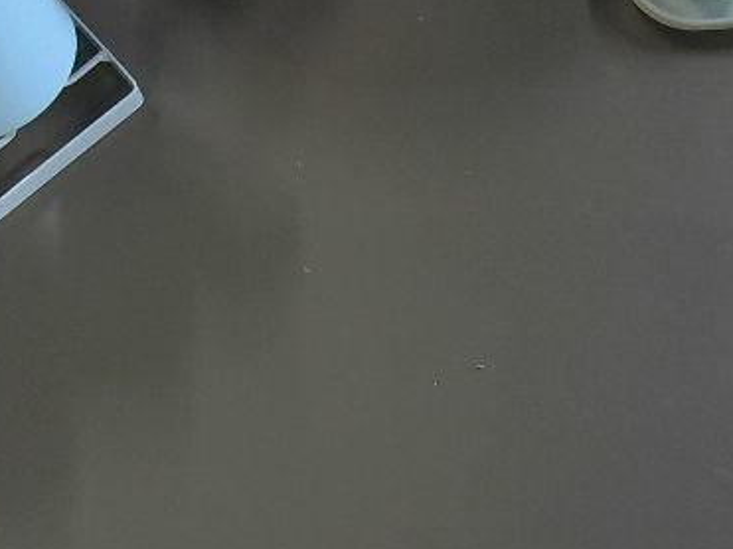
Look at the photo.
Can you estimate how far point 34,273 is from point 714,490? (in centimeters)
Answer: 32.2 cm
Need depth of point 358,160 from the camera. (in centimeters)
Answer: 44.0 cm
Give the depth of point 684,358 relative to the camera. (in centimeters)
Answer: 41.9 cm
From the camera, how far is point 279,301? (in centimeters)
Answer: 42.2 cm
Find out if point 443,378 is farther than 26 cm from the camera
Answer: yes
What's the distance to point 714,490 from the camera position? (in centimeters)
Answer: 40.4 cm
